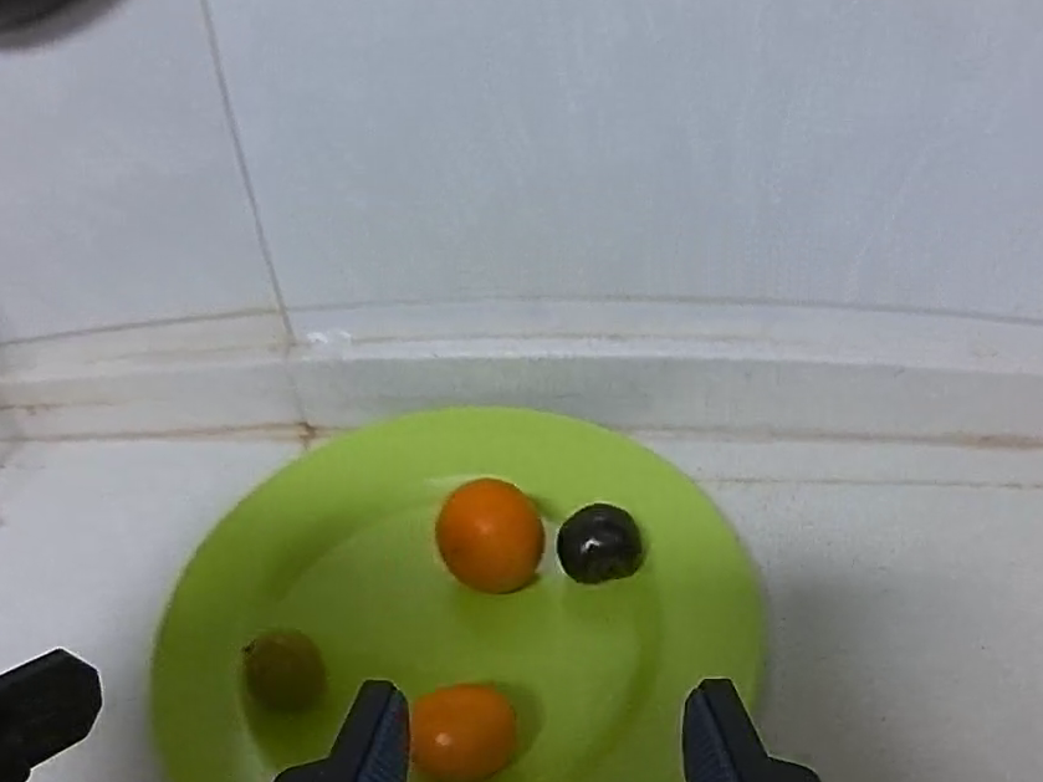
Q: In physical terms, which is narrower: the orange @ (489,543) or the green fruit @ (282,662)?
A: The green fruit.
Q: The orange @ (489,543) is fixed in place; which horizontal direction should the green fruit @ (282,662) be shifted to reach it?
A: Right.
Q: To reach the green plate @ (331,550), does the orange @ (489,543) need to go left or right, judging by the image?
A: Left.
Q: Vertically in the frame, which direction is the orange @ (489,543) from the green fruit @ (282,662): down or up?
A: Up.
